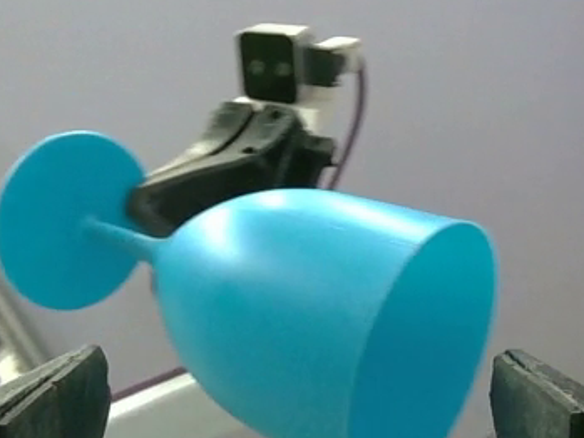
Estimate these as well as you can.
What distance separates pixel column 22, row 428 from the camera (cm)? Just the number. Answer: 10
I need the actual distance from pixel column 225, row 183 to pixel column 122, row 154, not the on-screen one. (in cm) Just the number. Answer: 6
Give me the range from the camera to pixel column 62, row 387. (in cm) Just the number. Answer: 12
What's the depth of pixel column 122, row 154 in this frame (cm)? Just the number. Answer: 28
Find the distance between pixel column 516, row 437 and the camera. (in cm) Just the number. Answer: 12
